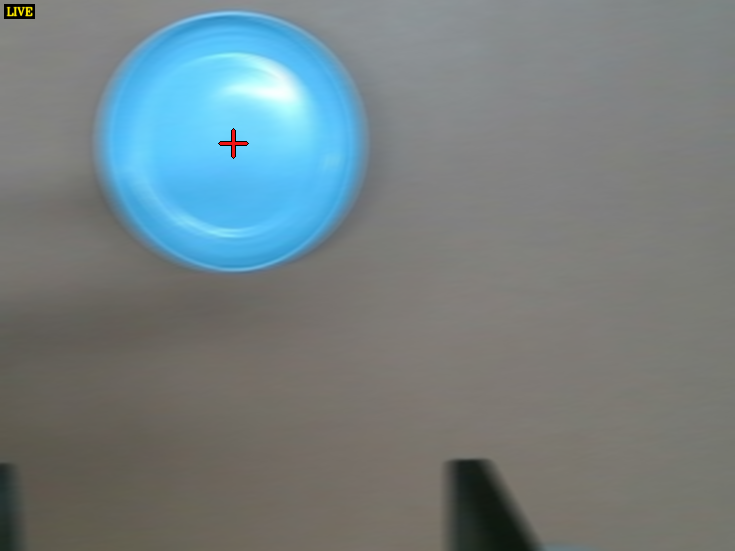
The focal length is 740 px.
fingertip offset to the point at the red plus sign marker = Left: 2.5 centimetres, up: 5.9 centimetres and forward: 42.3 centimetres.
